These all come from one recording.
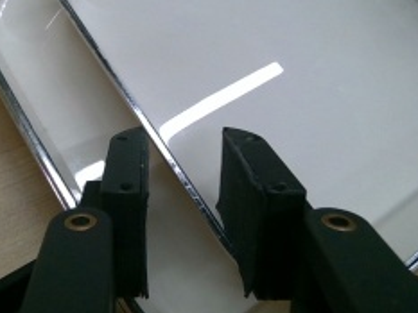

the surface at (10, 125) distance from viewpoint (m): 0.120
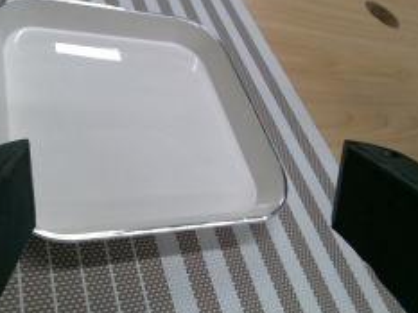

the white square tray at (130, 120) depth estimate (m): 0.216
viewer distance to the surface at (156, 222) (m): 0.189
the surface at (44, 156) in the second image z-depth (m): 0.178
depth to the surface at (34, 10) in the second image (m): 0.210
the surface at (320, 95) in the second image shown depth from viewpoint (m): 0.325
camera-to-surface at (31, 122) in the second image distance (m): 0.184
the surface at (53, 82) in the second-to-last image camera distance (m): 0.130
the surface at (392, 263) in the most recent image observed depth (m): 0.086
